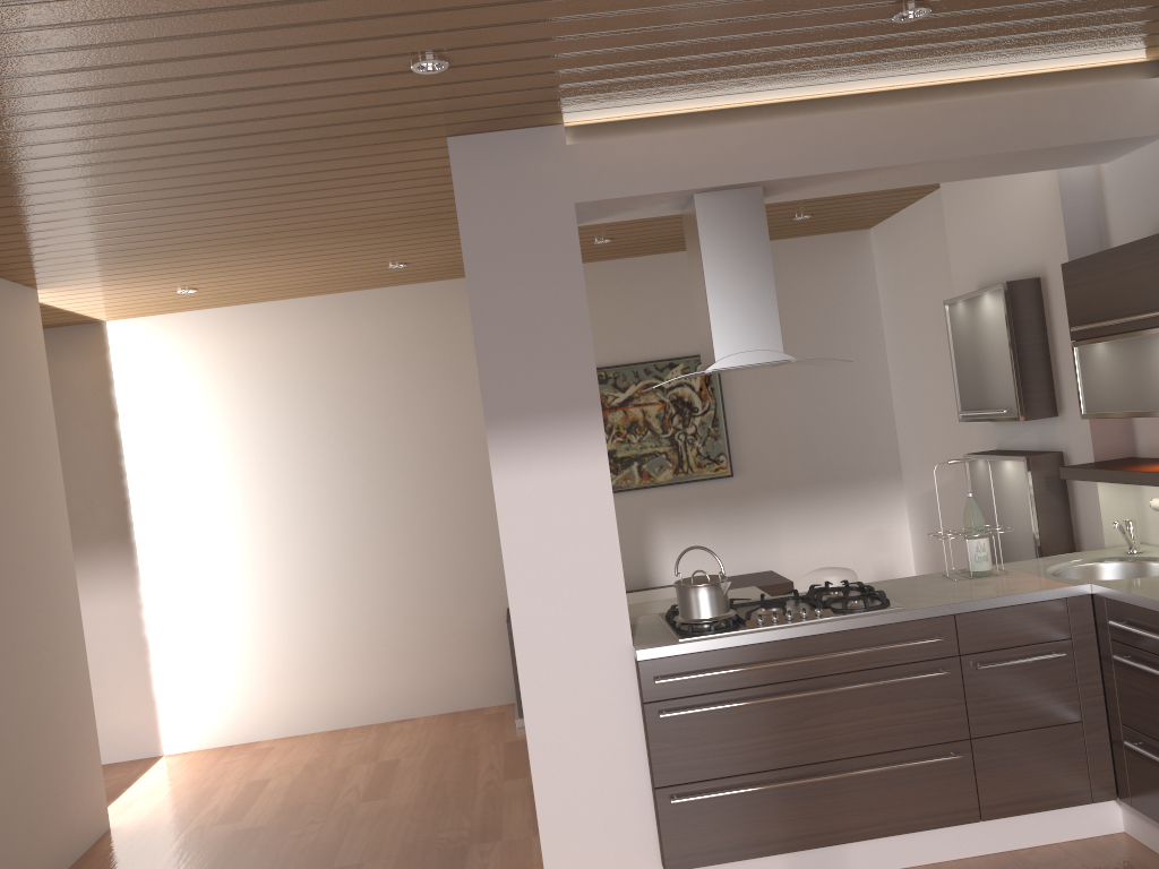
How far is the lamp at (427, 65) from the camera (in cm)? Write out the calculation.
Endpoints: (411, 68), (448, 64)
Actual size ≈ 10.4 cm
Apparent size = √((448 - 411)² + (68 - 64)²) = 37 px
Focal length ≈ 1000 px
Distance from the camera = focal length · actual size / apparent size = 1000 · 10.4 / 37 = 281.1 cm
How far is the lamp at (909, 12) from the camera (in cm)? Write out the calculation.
Endpoints: (894, 15), (930, 13)
Actual size ≈ 10.2 cm
Apparent size = √((930 - 894)² + (15 - 13)²) = 36 px
Distance from the camera = focal length · actual size / apparent size = 1000 · 10.2 / 36 = 283.3 cm
